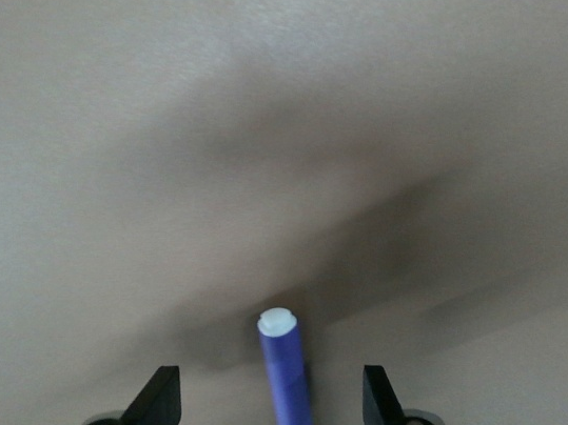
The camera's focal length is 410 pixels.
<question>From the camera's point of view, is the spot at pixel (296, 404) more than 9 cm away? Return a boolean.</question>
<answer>True</answer>
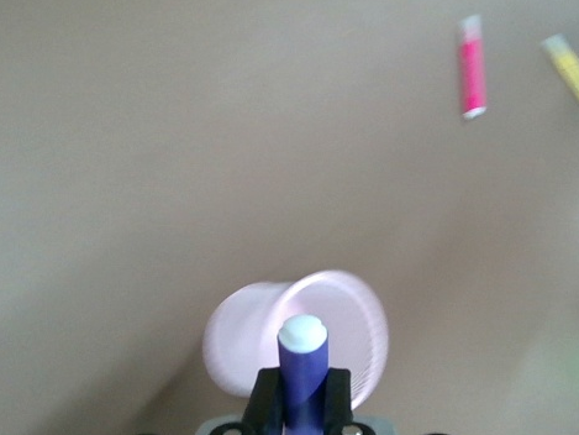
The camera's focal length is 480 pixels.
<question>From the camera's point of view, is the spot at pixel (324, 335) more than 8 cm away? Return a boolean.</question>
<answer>True</answer>
